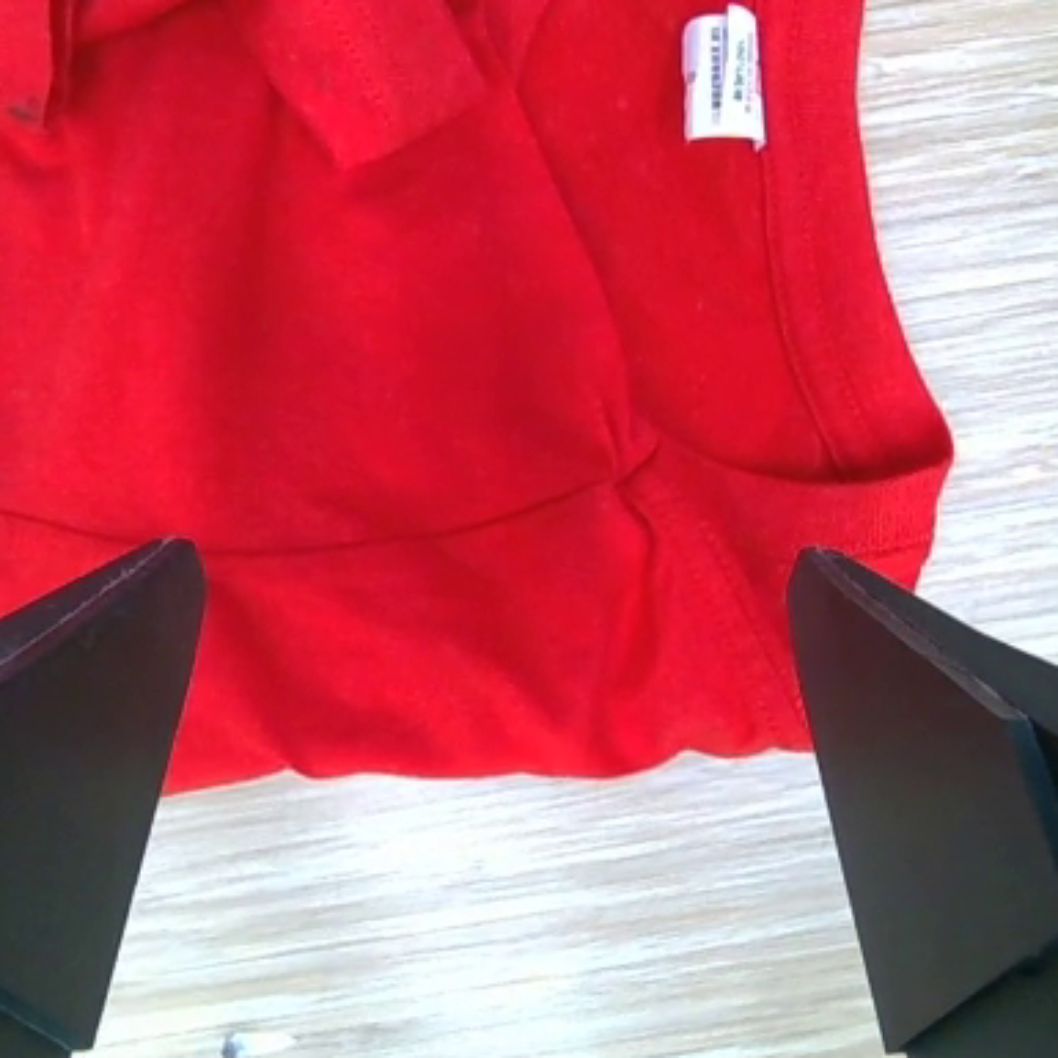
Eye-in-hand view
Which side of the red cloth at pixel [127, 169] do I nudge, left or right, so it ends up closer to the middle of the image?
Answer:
Left.
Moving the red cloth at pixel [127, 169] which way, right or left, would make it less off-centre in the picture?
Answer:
Right.
